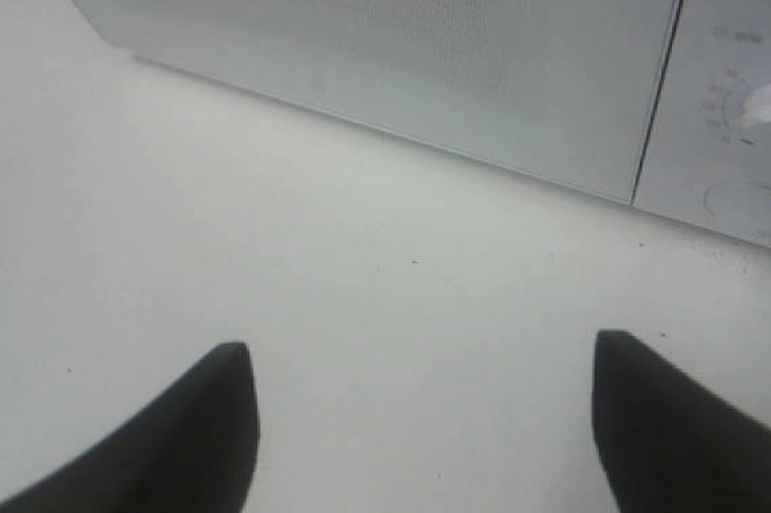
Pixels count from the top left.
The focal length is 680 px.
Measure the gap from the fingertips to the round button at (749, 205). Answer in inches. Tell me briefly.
The Euclidean distance from the gripper fingertips to the round button at (749, 205) is 8.3 inches.
